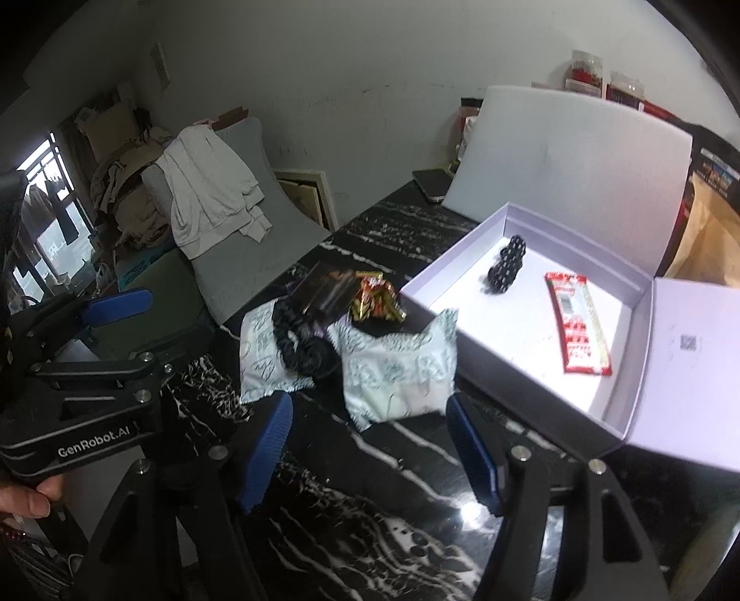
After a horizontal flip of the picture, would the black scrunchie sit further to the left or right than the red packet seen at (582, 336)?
right
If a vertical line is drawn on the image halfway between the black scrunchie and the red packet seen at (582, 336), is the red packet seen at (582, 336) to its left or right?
right
